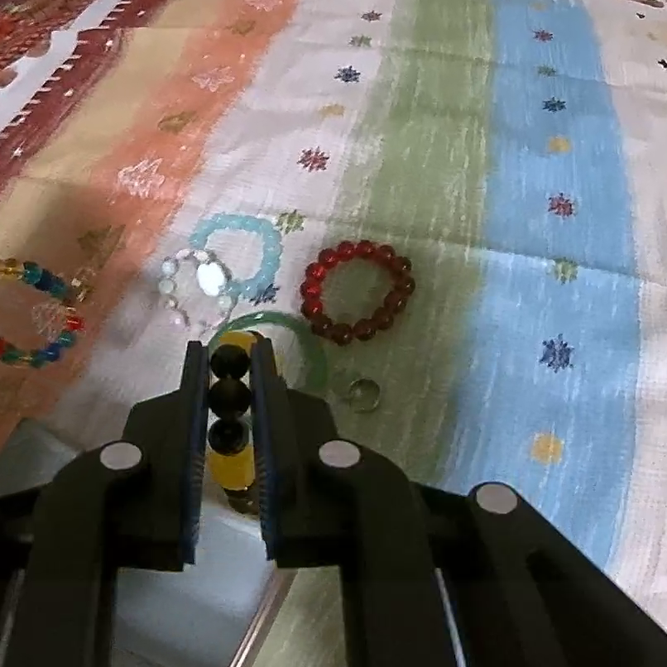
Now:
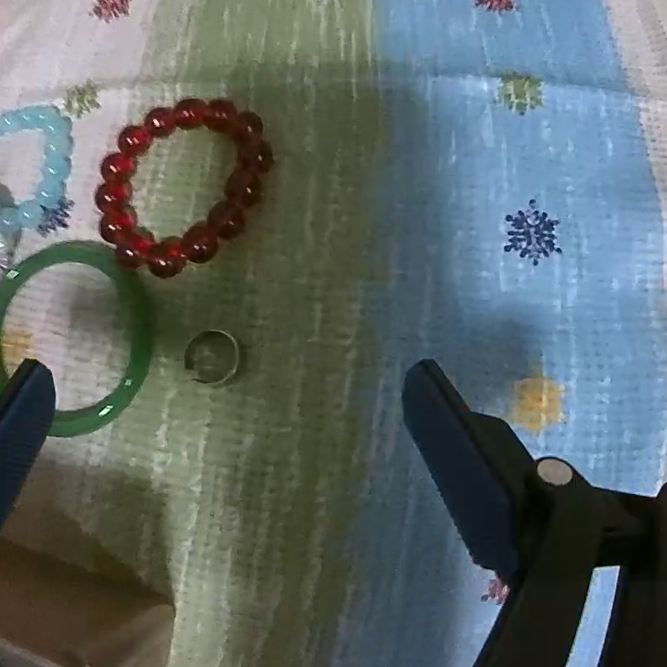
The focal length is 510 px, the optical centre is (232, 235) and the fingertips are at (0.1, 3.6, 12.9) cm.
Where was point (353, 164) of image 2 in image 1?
[459, 299]
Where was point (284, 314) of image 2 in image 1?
[407, 379]
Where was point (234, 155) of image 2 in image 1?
[391, 282]
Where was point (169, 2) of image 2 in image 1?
[354, 169]
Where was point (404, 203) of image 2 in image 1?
[485, 326]
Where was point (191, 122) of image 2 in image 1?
[367, 255]
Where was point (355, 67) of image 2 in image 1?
[469, 240]
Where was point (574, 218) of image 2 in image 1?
[584, 348]
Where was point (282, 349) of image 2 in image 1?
[403, 399]
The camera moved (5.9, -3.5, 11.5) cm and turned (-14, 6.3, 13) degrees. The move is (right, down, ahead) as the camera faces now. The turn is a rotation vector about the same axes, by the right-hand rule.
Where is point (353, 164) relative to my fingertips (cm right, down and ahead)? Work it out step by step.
Match in image 1: (459, 299)
Lens distortion: too large to triangulate
Depth ≈ 18.2 cm
Right of the camera ≈ 4.5 cm
Down from the camera ≈ -2.6 cm
From the fingertips = (right, down, depth) - fingertips = (4.5, -2.6, 18.2) - (0.1, 3.6, 12.9) = (4.4, -6.2, 5.3) cm
If I closed now, would that point be between the fingertips? no
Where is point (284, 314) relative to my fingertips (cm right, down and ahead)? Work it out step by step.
Match in image 1: (407, 379)
Lens distortion: too large to triangulate
Depth ≈ 16.9 cm
Right of the camera = (x - centre x) · depth / focal length = (284 - 232) · 16.9 / 510 = 1.7 cm
Down from the camera = (y - centre y) · depth / focal length = (314 - 235) · 16.9 / 510 = 2.6 cm
From the fingertips = (right, down, depth) - fingertips = (1.7, 2.6, 16.9) - (0.1, 3.6, 12.9) = (1.6, -1.0, 4.0) cm
If I closed now, would that point be between the fingertips? no
